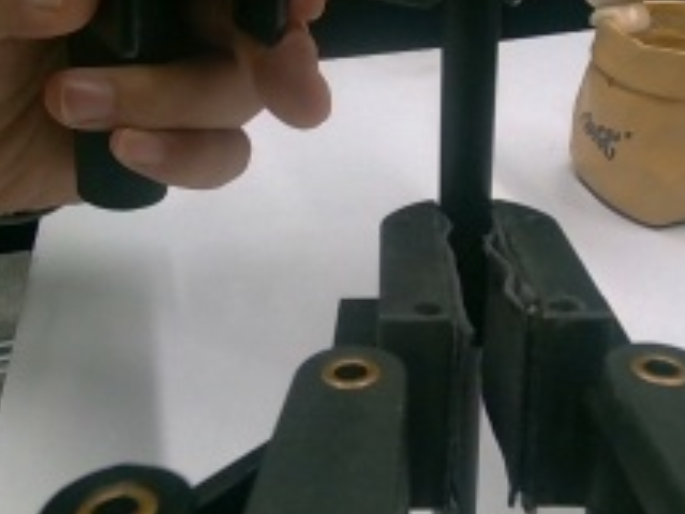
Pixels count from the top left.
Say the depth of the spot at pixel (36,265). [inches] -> about 11.4 inches
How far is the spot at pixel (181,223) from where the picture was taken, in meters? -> about 0.310 meters
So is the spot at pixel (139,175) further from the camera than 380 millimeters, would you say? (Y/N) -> N
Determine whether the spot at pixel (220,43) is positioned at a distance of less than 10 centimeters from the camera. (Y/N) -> N
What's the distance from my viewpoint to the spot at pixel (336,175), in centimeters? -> about 34.2 centimeters
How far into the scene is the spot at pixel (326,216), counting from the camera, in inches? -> about 12.1 inches
